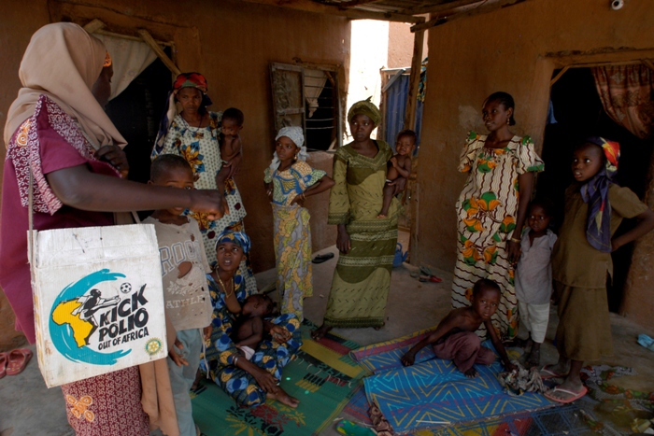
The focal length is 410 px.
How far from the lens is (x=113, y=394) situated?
1.46 m

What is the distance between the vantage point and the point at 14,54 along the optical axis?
2.88 m

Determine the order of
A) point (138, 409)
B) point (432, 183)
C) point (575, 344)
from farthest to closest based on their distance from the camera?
point (432, 183), point (575, 344), point (138, 409)

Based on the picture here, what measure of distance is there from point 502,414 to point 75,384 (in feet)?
8.02

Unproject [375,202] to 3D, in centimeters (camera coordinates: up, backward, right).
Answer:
(13, -340, 40)

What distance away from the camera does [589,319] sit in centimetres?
271

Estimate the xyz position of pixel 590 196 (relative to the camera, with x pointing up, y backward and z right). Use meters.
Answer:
(0.14, -2.61, 1.69)

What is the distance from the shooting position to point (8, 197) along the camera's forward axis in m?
1.27

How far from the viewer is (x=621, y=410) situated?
105 inches

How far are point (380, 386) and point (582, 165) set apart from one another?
197 cm

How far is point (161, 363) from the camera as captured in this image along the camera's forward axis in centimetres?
161

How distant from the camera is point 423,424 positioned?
99.8 inches

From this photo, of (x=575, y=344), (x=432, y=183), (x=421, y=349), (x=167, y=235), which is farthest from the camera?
(x=432, y=183)

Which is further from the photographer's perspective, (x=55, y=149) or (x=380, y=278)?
(x=380, y=278)

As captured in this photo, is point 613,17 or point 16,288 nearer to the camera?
point 16,288

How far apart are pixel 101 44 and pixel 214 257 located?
248 cm

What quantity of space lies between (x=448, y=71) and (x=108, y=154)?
3904 millimetres

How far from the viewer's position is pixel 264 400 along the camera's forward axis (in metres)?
2.71

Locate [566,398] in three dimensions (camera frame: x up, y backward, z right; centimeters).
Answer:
(-121, -274, 161)

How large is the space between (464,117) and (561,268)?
208 cm

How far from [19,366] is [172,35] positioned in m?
2.95

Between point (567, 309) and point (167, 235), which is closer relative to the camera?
point (167, 235)

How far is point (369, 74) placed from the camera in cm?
834
